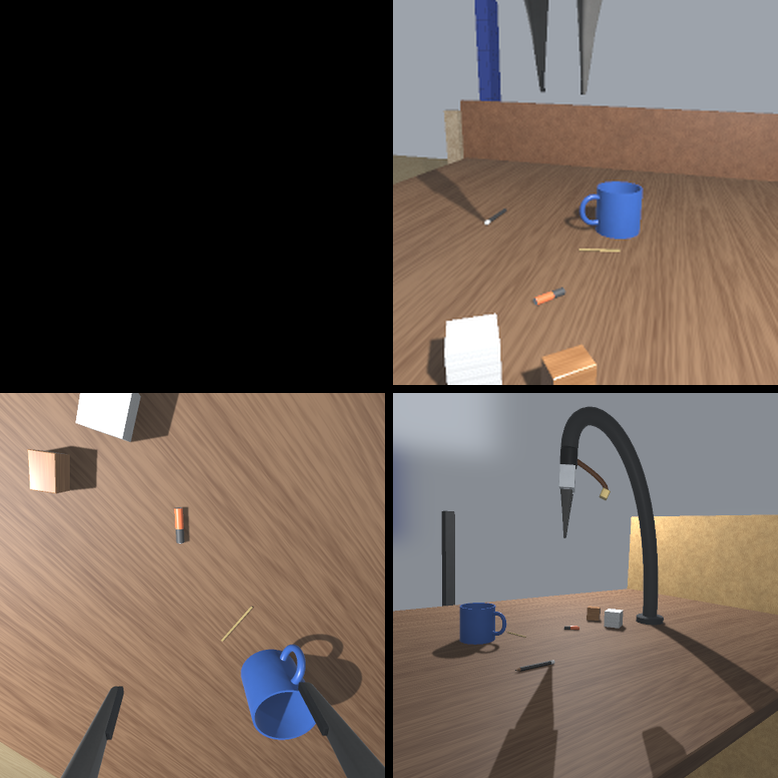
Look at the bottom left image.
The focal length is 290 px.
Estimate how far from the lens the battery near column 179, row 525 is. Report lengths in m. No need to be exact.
0.36
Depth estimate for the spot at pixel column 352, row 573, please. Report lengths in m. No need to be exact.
0.40
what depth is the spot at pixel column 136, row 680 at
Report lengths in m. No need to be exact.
0.47
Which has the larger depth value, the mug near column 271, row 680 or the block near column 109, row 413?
mug
